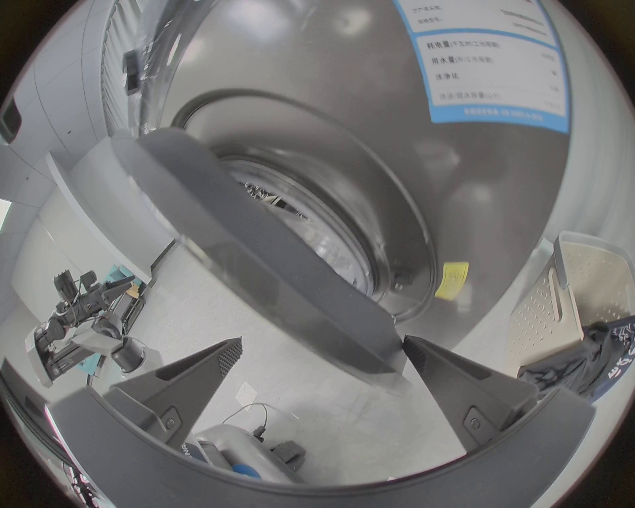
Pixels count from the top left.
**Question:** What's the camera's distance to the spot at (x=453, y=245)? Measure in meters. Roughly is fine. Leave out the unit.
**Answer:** 0.09

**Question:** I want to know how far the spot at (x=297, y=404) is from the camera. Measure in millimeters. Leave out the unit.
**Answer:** 478

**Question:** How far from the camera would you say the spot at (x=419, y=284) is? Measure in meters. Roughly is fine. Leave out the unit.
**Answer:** 0.13

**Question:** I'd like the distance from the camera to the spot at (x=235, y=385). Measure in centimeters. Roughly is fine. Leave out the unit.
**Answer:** 60

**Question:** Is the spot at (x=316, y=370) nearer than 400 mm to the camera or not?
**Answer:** No.

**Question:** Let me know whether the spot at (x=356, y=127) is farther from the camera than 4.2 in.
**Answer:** No.

